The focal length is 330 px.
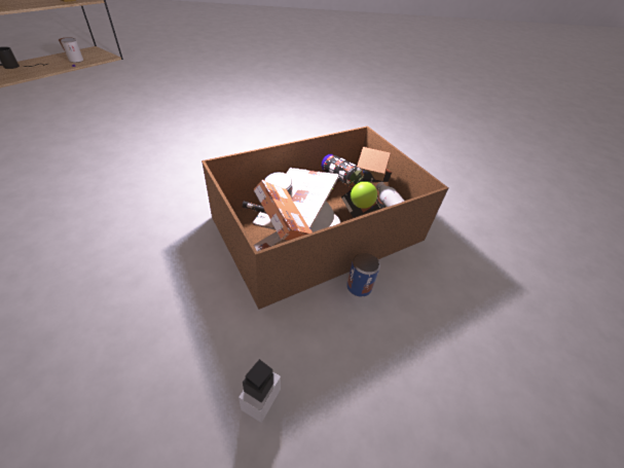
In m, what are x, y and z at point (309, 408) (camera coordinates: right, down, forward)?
(-0.004, 0.376, 0.708)

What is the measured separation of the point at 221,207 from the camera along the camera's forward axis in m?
0.894

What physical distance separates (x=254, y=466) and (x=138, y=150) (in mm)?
1221

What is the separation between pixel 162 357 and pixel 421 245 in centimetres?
82.2

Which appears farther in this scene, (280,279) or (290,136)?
(290,136)

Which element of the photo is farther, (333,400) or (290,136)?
(290,136)

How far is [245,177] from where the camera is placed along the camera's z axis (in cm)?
105.7

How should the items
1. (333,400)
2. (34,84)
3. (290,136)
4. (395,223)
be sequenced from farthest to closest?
(34,84)
(290,136)
(395,223)
(333,400)

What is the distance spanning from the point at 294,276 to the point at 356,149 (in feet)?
1.992

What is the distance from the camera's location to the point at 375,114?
1.768 meters

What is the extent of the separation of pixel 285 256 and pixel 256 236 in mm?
307

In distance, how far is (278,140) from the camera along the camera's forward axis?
58.81 inches

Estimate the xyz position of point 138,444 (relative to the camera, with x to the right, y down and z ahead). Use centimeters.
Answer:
(-33.7, 40.9, 63.7)

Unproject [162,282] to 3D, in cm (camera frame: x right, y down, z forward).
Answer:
(-41.1, 13.3, 90.5)

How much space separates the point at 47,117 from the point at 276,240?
1.322 m

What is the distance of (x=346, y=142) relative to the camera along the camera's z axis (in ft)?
3.876

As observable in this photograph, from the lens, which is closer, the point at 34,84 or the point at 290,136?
the point at 290,136

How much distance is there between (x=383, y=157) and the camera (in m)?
1.046

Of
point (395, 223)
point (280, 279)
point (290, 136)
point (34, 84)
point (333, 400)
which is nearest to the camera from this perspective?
point (333, 400)

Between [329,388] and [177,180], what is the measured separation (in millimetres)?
911

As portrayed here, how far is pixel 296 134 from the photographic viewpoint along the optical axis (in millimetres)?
1548

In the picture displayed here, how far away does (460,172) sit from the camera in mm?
1430

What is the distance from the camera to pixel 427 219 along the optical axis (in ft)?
3.336
